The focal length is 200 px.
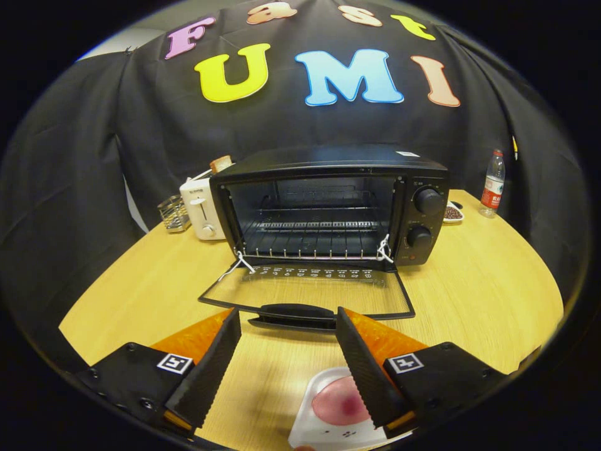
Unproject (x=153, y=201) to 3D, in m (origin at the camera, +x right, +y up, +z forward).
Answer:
(-0.688, 0.139, 0.778)

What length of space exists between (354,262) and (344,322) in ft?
0.585

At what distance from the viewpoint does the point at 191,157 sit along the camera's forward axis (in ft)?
2.293

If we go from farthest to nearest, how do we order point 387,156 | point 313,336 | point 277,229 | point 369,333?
1. point 277,229
2. point 387,156
3. point 313,336
4. point 369,333

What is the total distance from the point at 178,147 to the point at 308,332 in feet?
2.821

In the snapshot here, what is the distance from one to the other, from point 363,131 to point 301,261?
566 millimetres

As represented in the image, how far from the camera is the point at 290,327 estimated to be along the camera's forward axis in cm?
21.0

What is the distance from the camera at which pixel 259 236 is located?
37.1 cm

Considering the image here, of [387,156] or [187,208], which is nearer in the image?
[387,156]

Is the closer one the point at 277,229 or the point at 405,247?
the point at 405,247

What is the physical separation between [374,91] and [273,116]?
370 millimetres

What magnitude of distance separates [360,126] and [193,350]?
748mm

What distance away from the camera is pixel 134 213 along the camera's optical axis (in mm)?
763

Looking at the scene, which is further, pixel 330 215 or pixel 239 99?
pixel 239 99

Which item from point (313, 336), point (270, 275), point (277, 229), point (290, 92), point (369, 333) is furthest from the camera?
point (290, 92)

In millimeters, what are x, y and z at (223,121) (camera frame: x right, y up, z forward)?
(-276, 444, 626)

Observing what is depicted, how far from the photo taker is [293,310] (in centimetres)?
21.7

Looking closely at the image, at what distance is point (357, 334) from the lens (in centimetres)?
9.7

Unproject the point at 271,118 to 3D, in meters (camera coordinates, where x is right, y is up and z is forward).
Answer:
(-0.097, 0.429, 0.618)

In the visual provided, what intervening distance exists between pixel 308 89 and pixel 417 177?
58.3cm

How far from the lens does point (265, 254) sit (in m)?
0.321

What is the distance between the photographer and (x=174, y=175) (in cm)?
74.2

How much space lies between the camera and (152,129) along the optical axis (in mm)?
618
